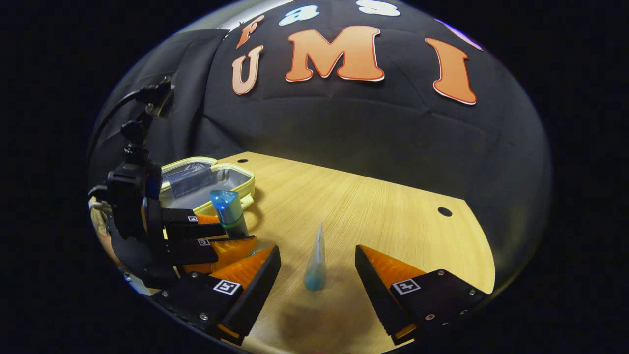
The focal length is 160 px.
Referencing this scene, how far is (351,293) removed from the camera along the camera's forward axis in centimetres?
17.6

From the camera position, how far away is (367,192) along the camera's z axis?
0.450 m

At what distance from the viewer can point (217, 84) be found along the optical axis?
2.010 ft

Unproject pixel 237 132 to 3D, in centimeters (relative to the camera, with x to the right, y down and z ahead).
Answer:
(-42.6, -30.2, 72.8)

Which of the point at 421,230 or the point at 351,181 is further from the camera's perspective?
the point at 351,181

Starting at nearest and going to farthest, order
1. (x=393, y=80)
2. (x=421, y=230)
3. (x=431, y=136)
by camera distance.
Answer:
(x=421, y=230) → (x=393, y=80) → (x=431, y=136)

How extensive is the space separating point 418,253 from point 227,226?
1.098 ft

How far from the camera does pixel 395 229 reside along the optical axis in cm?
30.1

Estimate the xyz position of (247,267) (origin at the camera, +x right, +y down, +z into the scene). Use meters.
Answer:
(-0.054, 0.076, 0.098)

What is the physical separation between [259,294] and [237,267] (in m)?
0.032

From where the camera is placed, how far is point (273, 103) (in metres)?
0.549

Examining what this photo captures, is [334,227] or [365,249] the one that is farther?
[334,227]

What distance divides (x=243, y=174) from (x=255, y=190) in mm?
76

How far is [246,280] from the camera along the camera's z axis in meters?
0.078

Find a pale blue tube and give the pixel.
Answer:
(316, 261)

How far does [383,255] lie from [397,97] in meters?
0.452

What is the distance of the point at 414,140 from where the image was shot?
0.394 metres

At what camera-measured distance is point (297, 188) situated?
0.473 meters
